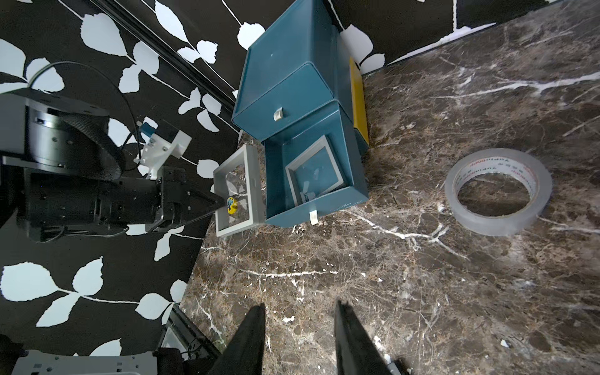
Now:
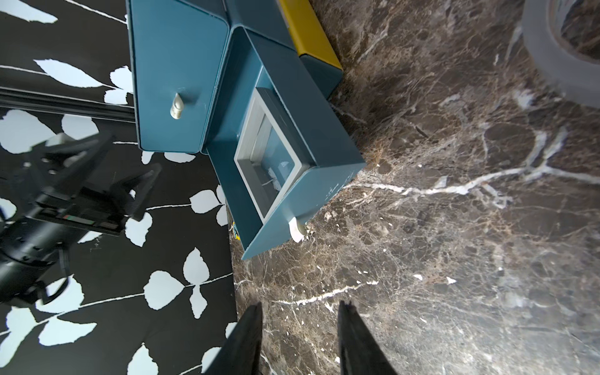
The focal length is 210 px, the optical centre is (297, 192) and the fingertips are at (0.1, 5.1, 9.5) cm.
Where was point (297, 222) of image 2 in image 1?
[316, 214]
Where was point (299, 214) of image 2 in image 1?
[320, 210]
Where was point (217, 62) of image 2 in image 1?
[312, 107]
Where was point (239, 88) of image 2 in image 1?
[307, 121]
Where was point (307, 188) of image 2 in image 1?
[338, 195]
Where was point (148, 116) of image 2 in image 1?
[257, 110]
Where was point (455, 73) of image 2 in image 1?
[420, 181]
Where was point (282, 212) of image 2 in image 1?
[309, 205]
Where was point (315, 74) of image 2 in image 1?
[358, 142]
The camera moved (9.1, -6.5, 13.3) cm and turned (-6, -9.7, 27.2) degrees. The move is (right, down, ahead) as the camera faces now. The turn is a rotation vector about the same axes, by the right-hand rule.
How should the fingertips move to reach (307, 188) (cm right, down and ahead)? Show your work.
Same point in image 1: (338, 195)
Lens distortion: small
Corrected for the turn = (338, 195) rotated by (6, 9.7, -27.2) degrees = (367, 144)
Disparity in x = 367 - 307 = 60 px
Pixels from centre = 367 - 297 = 70 px
Depth = (focal length * move right - pixels from centre * move ahead) / disparity = (210 * 9.1 - 70 * 13.3) / 60 = (1911 - 931) / 60 = 980 / 60 = 16.3 cm
Right of the camera = (x - centre x) * depth / focal length = (307 - 297) * 16.3 / 210 = 0.8 cm
Down from the camera = (y - centre y) * depth / focal length = (188 - 192) * 16.3 / 210 = -0.3 cm
From the fingertips = (right, down, depth) - fingertips = (0.8, -0.3, 16.3) - (0.1, 5.1, 9.5) = (0.7, -5.4, 6.8) cm
Between the fingers? no
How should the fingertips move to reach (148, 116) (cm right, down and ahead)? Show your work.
Same point in image 1: (257, 110)
Lens distortion: small
Corrected for the turn = (257, 110) rotated by (6, 9.7, -27.2) degrees = (253, 107)
Disparity in x = 253 - 148 = 105 px
Pixels from centre = 253 - 297 = -44 px
Depth = (focal length * move right - pixels from centre * move ahead) / disparity = (210 * 9.1 - (-44) * 13.3) / 105 = (1911 - (-585.2)) / 105 = 2496.2 / 105 = 23.8 cm
Right of the camera ~ -16.8 cm
Down from the camera ~ -8.0 cm
From the fingertips = (right, down, depth) - fingertips = (-16.8, -8.0, 23.8) - (0.1, 5.1, 9.5) = (-16.9, -13.1, 14.3) cm
Between the fingers? no
